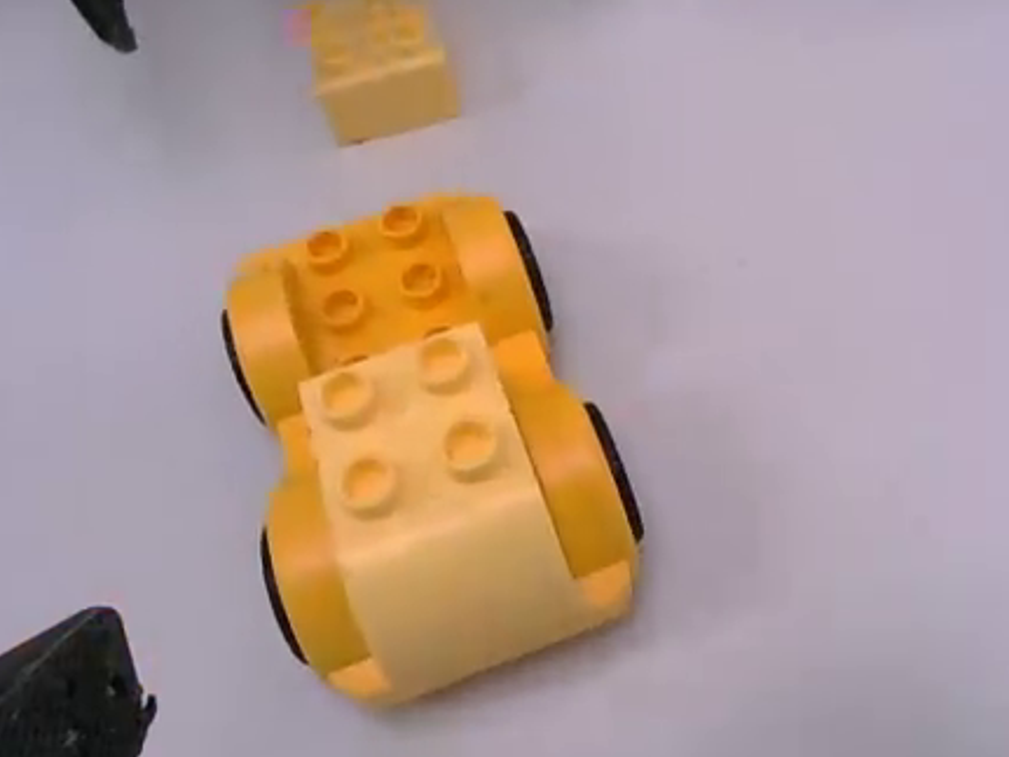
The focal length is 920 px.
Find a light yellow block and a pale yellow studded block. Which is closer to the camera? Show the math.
Light yellow block: pixel (457, 580), depth ≈ 13.6 cm
Pale yellow studded block: pixel (382, 80), depth ≈ 22.1 cm
Depths: 13.6 < 22.1
Closer: light yellow block
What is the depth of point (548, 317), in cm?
18.1
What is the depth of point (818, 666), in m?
0.16
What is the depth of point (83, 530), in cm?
18.2
